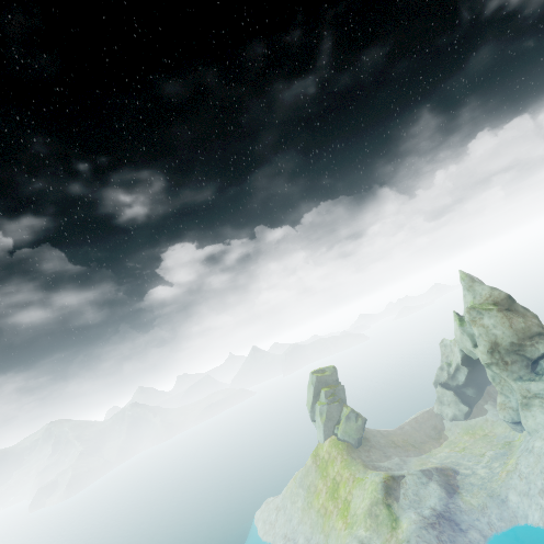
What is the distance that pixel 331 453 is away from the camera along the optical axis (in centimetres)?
7251

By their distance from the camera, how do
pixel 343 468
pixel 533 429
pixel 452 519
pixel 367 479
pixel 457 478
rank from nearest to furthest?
pixel 452 519 < pixel 533 429 < pixel 457 478 < pixel 367 479 < pixel 343 468

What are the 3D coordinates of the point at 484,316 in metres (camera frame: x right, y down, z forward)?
(39.88, 8.43, 62.53)

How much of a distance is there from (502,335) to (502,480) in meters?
23.3

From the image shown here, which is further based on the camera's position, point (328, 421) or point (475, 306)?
point (328, 421)

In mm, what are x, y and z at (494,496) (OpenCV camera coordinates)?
(33349, 33576, 50364)

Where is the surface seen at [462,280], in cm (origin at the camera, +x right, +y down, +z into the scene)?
(3862, 180, 6771)

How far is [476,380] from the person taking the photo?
76.3 metres

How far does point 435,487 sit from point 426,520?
6.90 metres

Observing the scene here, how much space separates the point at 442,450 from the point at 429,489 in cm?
1748

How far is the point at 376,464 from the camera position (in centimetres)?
6804

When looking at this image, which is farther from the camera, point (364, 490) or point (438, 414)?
point (438, 414)

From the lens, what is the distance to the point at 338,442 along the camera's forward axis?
73837 mm

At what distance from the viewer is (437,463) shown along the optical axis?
65.4 m

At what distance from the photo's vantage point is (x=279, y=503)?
78164mm

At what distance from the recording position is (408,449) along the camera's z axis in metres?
73.1

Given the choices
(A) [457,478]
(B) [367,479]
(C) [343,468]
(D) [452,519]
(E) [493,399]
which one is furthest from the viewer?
(E) [493,399]

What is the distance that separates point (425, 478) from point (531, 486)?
15319 mm

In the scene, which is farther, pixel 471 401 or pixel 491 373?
pixel 471 401

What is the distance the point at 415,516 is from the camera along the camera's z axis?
50984 mm

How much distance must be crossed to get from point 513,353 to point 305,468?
4820 cm

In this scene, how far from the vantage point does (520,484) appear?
4888 cm

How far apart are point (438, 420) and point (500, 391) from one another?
20128mm
